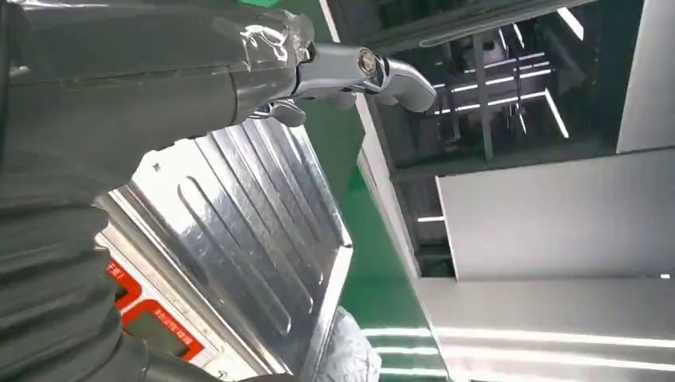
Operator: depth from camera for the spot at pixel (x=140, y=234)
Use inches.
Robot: 8.0
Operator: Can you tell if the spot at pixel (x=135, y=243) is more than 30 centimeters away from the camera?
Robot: no
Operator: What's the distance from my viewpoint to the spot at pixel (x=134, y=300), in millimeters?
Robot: 210
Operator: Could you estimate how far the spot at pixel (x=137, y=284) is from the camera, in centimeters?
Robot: 20.9
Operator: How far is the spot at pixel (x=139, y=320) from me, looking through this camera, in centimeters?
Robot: 21.5
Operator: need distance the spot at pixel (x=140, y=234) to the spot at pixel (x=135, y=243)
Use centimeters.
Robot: 0.6
